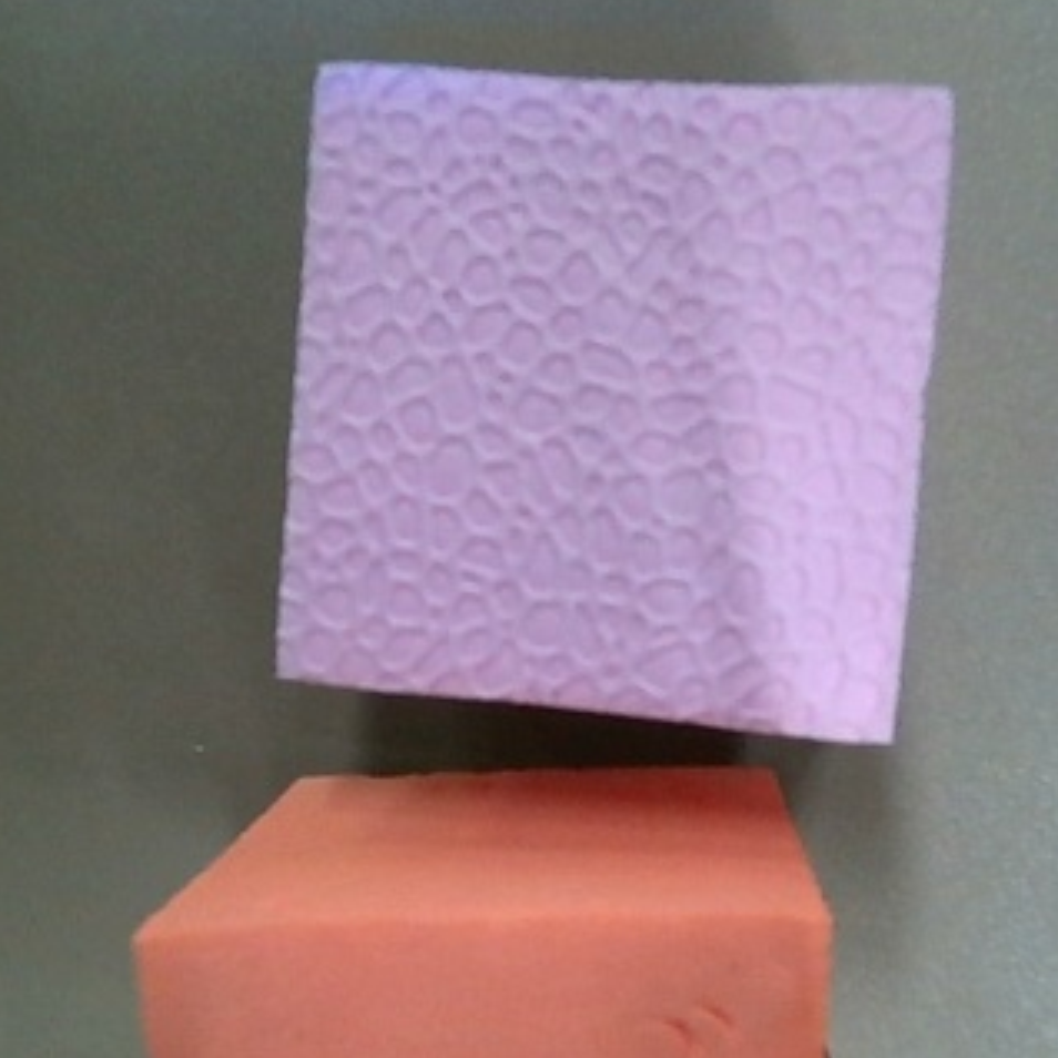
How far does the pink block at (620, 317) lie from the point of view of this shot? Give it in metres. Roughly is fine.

Approximately 0.12 metres

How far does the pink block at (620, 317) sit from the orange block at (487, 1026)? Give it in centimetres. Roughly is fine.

Approximately 6 centimetres

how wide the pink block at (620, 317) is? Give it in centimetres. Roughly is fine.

Approximately 6 centimetres

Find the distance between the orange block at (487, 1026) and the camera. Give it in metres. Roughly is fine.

Approximately 0.11 metres

